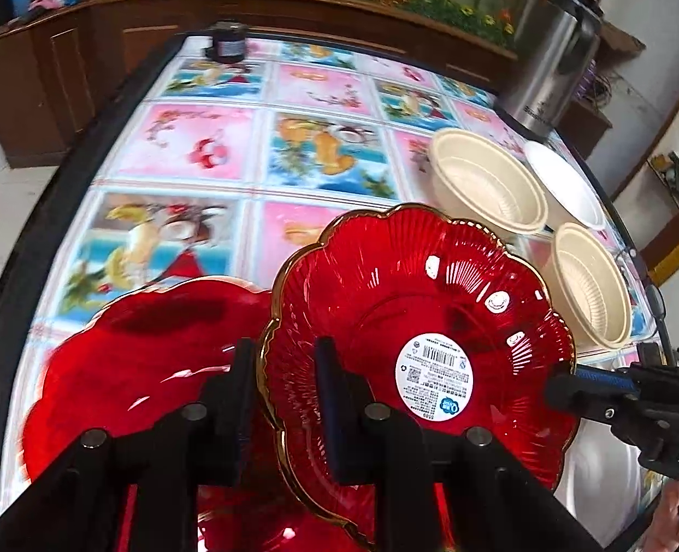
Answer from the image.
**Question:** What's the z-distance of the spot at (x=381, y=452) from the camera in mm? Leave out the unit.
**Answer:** 72

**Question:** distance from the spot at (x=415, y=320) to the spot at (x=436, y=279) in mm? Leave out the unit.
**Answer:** 27

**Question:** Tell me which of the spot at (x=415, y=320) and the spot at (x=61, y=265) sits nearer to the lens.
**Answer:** spot at (x=415, y=320)

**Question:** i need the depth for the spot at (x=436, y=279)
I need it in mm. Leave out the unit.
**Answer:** 179

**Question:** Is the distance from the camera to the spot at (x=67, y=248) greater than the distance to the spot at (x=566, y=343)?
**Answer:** yes

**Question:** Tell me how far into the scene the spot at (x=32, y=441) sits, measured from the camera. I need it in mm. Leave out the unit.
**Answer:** 124

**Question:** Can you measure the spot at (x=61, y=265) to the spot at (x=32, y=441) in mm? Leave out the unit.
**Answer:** 140

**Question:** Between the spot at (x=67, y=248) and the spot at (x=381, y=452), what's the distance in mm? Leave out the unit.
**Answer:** 270

